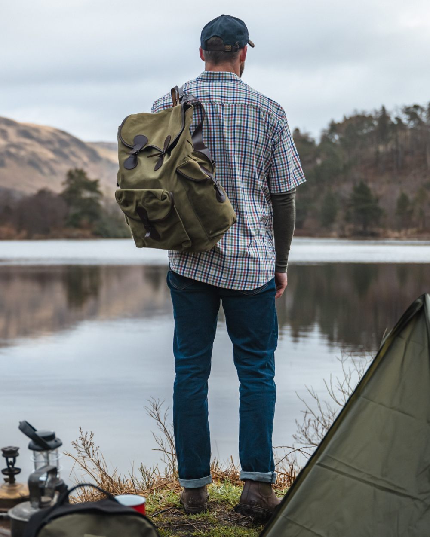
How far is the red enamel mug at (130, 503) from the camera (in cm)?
469.3
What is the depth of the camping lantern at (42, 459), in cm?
451.9
